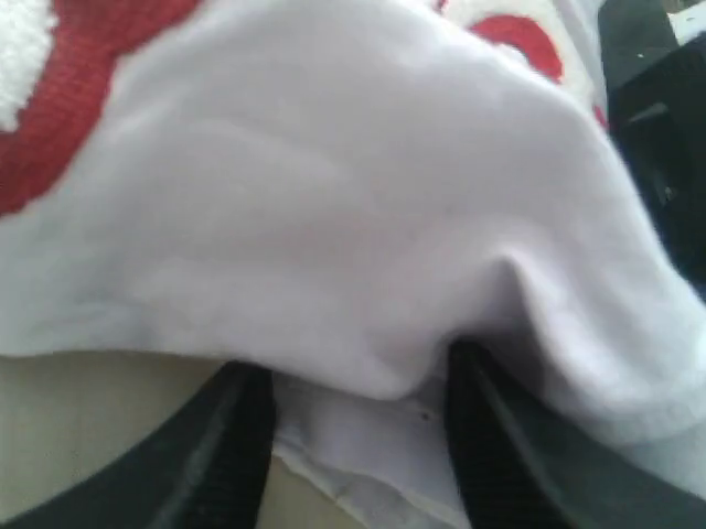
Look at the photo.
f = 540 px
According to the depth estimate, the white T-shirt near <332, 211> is 9.9 cm from the camera.
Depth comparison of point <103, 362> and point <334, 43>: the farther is point <103, 362>.
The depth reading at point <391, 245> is 10.2 cm.
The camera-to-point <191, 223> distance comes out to 9.9 cm.
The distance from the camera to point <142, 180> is 9.4 cm.
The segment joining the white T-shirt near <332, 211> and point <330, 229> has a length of 0.4 cm.
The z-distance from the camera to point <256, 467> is 10.0 cm.
